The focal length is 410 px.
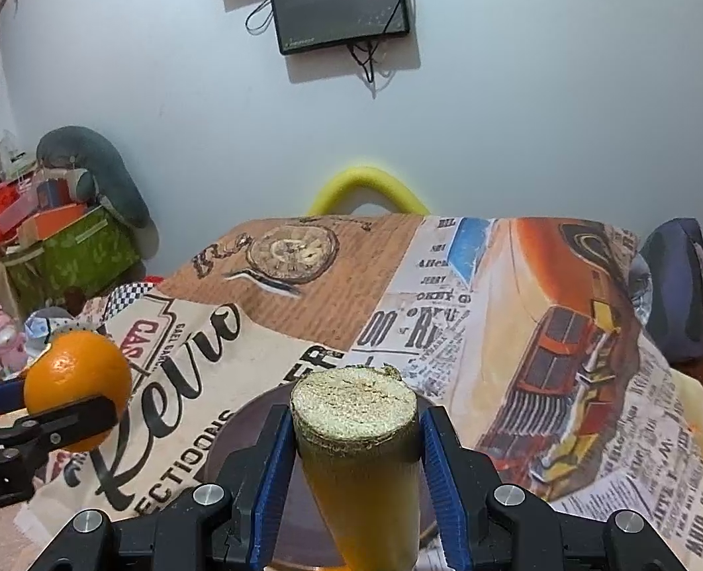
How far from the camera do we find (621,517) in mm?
60

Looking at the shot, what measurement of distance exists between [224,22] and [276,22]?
0.775ft

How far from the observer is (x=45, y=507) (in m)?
0.249

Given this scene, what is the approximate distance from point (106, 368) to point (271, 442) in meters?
0.128

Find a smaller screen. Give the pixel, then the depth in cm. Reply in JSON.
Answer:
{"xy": [342, 2], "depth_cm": 96.9}

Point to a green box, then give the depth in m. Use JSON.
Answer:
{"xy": [68, 257], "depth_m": 1.235}

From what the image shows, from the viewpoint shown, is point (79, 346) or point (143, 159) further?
point (143, 159)

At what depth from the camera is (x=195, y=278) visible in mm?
557

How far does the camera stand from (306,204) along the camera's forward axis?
1394 mm

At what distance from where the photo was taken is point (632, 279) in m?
0.534

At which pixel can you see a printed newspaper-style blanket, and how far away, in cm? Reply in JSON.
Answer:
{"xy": [564, 357], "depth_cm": 34.8}

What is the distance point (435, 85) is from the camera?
1114 millimetres

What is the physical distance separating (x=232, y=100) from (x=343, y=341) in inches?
44.78

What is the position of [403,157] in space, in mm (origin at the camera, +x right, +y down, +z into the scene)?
(163, -406, 1250)

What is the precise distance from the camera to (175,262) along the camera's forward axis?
1630mm

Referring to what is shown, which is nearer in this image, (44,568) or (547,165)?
(44,568)

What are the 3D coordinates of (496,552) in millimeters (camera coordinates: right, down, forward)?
(28, 50, 61)

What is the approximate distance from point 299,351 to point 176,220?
130.8cm

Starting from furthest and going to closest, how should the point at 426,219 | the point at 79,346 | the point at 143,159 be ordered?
the point at 143,159 → the point at 426,219 → the point at 79,346

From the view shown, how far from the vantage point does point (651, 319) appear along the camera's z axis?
1.012m
